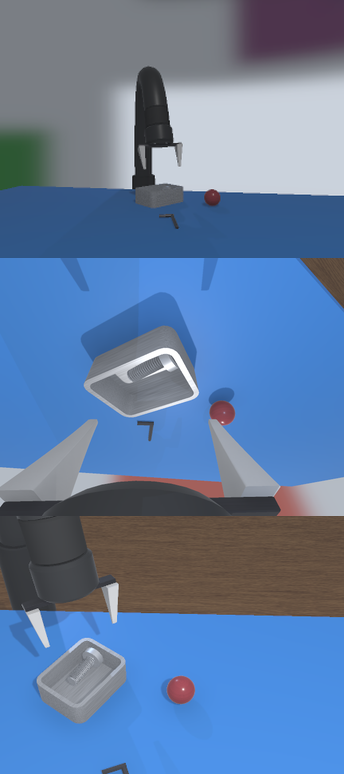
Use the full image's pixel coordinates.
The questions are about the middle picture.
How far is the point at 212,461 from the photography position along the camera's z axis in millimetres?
533

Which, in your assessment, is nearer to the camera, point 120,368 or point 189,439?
point 120,368

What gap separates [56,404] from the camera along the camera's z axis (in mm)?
247

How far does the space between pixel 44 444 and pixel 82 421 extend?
0.163m

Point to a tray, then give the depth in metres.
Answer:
[149, 387], 0.223 metres

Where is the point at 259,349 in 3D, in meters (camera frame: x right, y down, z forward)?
(0.103, -0.045, 0.184)

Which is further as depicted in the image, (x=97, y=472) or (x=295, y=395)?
(x=97, y=472)

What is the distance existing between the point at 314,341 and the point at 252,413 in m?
0.158

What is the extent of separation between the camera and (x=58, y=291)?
0.130m

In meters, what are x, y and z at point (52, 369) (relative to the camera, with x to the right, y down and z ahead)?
(-0.147, -0.022, 0.192)

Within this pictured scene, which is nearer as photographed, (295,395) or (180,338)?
(180,338)

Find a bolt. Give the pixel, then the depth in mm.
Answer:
(152, 367), 166 mm

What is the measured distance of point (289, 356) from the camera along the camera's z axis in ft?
0.638

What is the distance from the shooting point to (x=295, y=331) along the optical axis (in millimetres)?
168

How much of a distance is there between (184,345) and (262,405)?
0.195 m

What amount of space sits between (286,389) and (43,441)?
0.491 metres

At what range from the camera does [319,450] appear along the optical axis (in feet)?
1.615

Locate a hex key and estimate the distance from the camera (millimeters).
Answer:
(150, 428), 309 millimeters

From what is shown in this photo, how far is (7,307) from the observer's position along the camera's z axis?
137 mm

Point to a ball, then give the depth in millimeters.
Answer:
[222, 412], 233 millimeters

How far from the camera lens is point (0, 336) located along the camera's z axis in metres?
0.157
